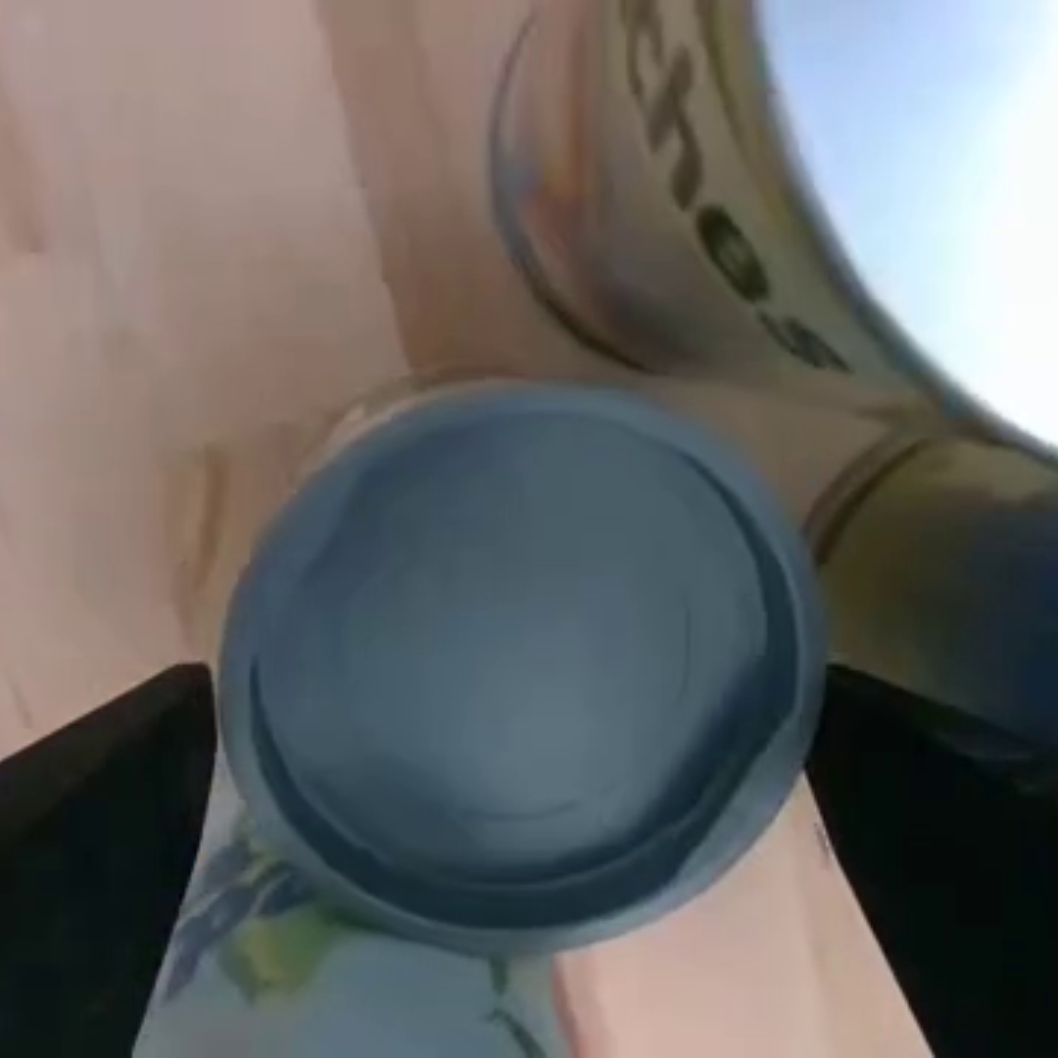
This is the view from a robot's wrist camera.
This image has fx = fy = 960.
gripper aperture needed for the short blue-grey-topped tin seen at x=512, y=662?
About 64 mm.
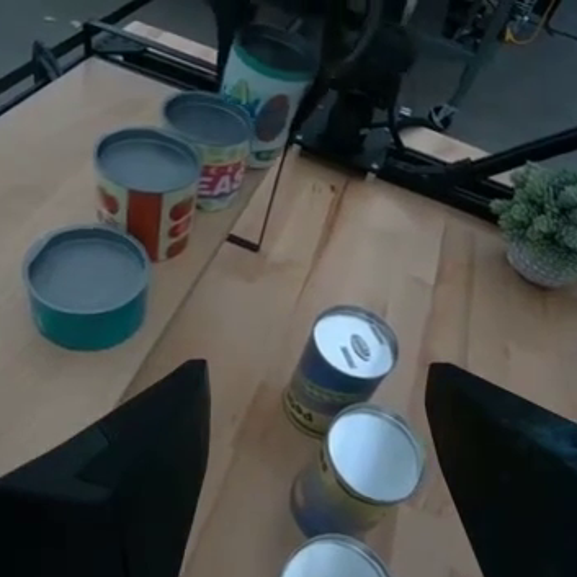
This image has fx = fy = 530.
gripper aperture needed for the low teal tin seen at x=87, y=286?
About 60 mm.
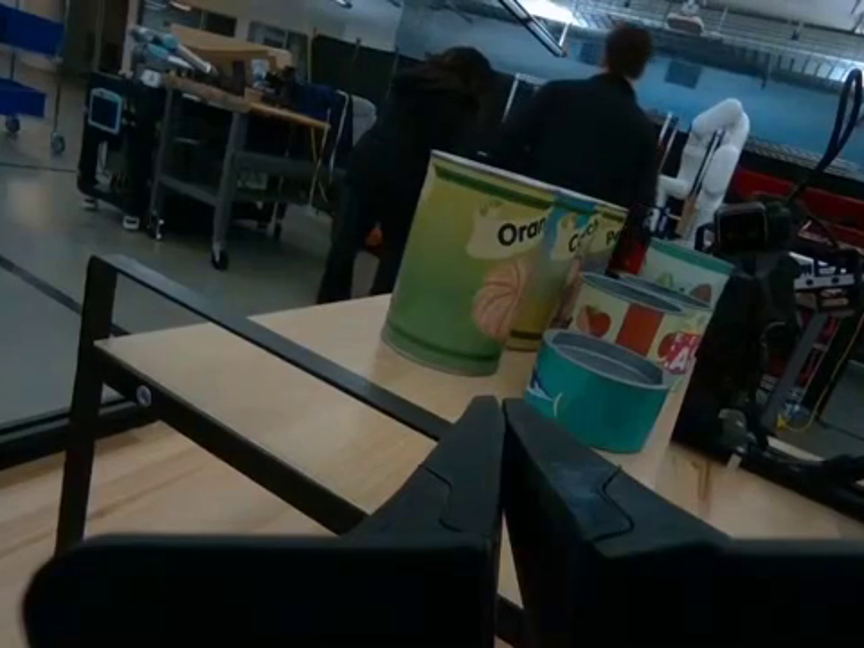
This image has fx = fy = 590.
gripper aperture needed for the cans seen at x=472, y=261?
About 64 mm.
